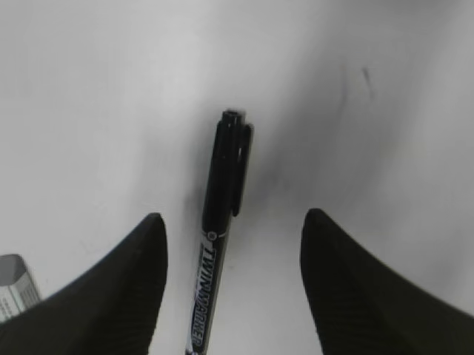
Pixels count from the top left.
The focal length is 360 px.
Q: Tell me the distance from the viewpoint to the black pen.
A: 13 centimetres
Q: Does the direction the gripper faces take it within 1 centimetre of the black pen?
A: Nope
